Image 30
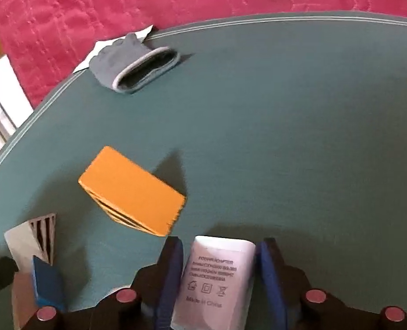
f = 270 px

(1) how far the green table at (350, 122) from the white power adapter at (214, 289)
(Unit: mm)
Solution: Roughly 143 mm.
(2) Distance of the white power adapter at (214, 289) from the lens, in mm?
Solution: About 102 mm.
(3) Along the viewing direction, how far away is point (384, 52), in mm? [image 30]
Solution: That's 219 mm.
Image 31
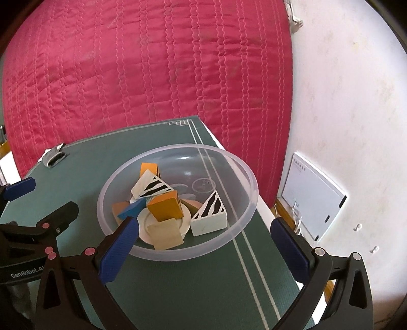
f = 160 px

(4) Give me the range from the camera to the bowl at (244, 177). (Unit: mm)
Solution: Around 240 mm.
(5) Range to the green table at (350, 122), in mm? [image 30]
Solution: 168 mm from the camera.
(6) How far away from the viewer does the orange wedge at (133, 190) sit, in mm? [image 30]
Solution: Looks like 151 mm.
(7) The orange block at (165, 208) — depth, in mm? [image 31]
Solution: Somewhere near 153 mm.
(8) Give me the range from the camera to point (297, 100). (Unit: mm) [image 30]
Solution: About 200 mm from the camera.
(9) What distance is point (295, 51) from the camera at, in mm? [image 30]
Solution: 257 mm from the camera.
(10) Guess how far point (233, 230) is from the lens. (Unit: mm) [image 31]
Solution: It's about 143 mm away.
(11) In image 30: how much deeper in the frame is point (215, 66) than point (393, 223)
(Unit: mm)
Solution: Approximately 165 mm.
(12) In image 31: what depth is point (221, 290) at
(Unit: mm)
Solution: Around 121 mm.
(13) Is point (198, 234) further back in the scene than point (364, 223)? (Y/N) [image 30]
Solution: Y
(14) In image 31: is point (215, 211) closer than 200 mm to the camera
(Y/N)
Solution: Y
